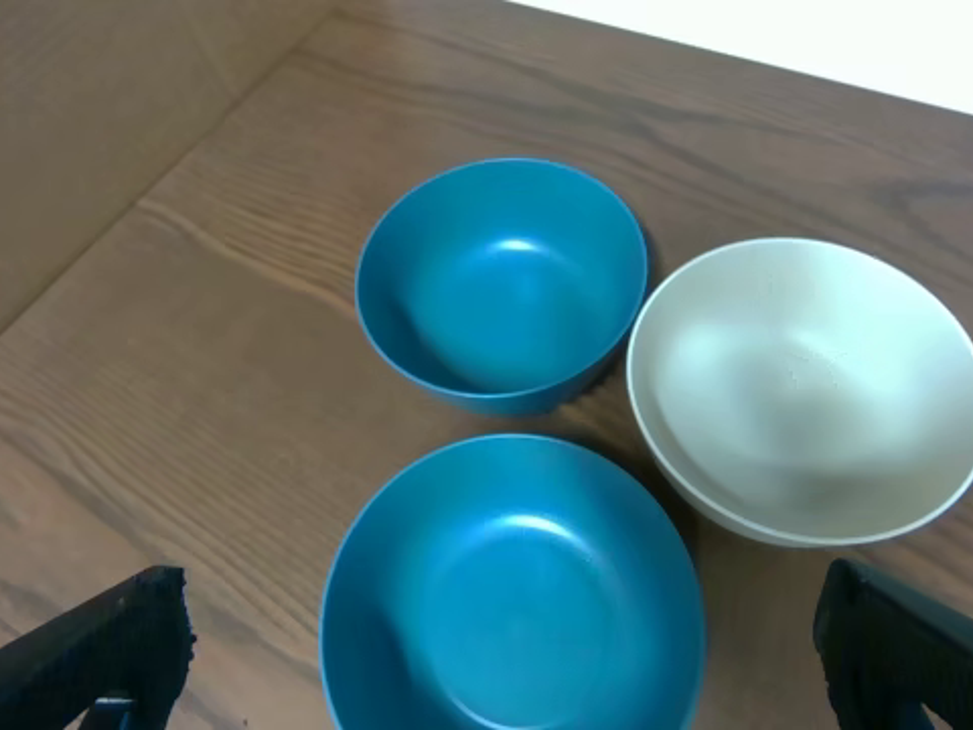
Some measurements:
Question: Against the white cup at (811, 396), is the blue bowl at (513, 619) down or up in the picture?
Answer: down

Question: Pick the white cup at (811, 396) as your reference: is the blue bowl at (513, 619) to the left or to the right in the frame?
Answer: left

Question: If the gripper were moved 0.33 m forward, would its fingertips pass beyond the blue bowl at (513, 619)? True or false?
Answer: true

